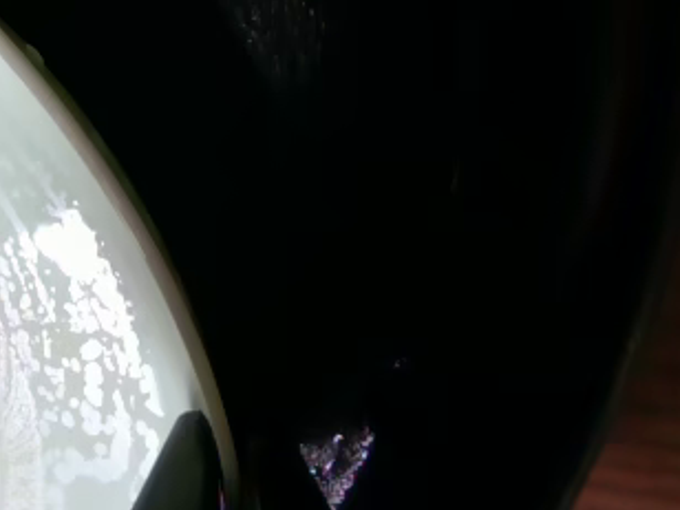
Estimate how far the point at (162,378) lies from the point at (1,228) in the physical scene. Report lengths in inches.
1.2
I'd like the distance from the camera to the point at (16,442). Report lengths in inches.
4.1
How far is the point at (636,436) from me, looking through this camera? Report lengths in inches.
4.0
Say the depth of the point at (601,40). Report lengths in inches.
3.2
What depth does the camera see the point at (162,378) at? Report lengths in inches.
3.9
